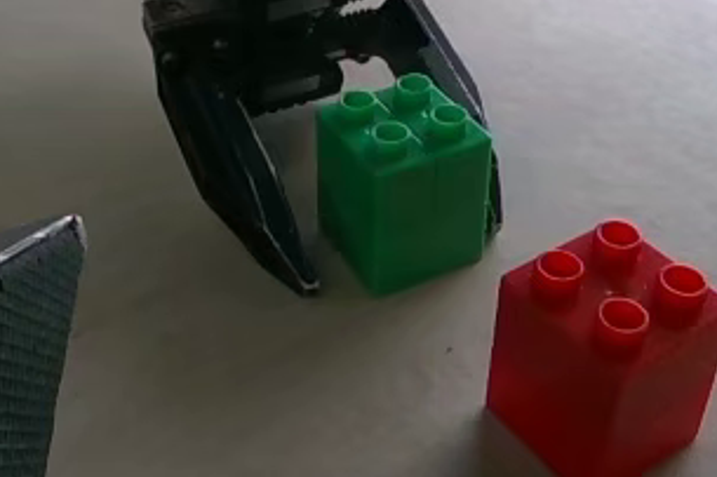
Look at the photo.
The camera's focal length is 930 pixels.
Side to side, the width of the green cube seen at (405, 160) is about 40 millimetres.
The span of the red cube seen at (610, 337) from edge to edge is 47 millimetres.
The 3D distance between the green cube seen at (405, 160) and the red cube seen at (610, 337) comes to 65 millimetres.
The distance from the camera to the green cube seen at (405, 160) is 206 millimetres.
